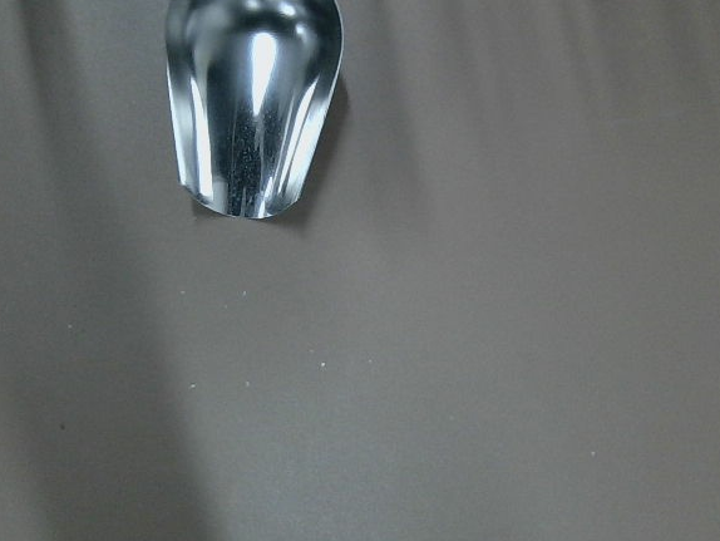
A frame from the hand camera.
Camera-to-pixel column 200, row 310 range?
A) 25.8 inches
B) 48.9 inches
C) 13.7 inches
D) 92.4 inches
C
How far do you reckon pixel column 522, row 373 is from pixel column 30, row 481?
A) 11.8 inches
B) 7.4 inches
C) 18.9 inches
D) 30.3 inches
A
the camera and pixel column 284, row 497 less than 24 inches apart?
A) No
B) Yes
B
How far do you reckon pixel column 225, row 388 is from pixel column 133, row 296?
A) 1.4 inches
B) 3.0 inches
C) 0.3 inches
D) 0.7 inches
B
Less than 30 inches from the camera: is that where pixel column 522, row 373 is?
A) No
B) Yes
B
